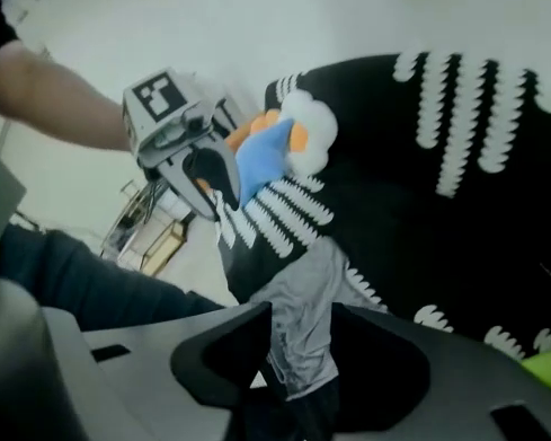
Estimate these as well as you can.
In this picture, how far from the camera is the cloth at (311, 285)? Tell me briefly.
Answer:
32.6cm or so.
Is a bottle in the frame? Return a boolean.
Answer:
false
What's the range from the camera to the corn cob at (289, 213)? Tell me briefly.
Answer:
I don't see the corn cob anywhere in the frame.
